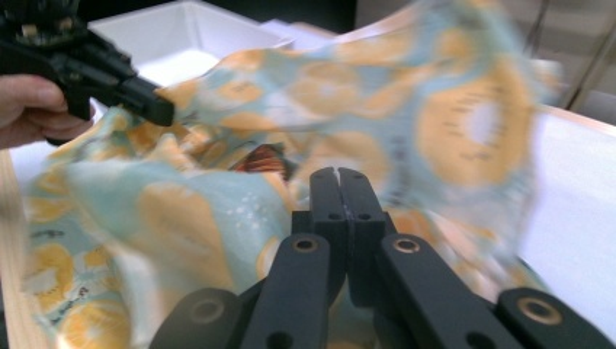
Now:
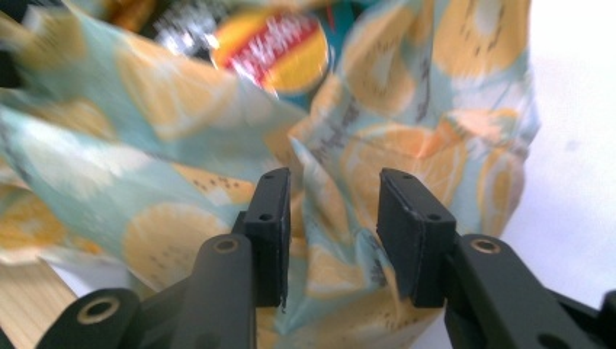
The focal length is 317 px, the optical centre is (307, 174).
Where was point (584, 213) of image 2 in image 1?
out of view
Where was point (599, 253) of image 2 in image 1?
out of view
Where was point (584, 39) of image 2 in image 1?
out of view
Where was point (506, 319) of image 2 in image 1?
on the gripper
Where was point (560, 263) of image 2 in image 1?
out of view
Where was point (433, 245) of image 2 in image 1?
on the gripper
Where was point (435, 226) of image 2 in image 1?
on the gripper
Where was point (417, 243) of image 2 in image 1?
on the gripper
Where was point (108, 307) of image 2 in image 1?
on the gripper
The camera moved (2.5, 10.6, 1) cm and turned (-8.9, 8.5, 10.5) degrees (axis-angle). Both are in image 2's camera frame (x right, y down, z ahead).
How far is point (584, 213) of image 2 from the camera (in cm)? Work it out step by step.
In image 1: out of view, so can't triangulate
Depth ≈ 16.1 cm
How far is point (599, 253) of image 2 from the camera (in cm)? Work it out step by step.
In image 1: out of view, so can't triangulate
Depth ≈ 14.9 cm
